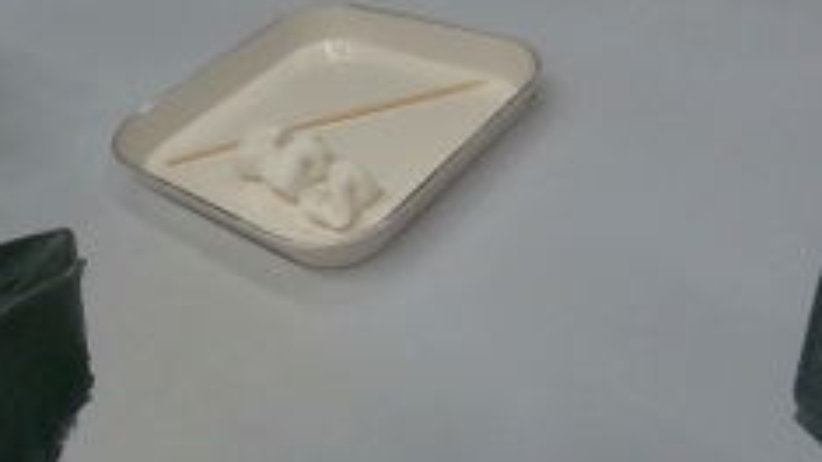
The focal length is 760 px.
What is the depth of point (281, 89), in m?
0.376
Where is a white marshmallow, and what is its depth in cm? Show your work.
Pixel: (344, 194)
Endpoints: (314, 220), (361, 173)
Size in the image = sqrt((361 - 314)^2 + (220 - 173)^2) = 66 px
Real size ≈ 2.5 cm
Distance from the camera = focal length * real size / size in the image = 760 * 2.5 / 66 = 28.8 cm
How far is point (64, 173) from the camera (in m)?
0.357
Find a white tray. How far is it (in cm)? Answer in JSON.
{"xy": [344, 57], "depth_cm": 38.9}
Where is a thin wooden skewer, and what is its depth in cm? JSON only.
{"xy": [411, 99], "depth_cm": 34.6}
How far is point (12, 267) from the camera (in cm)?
7.5
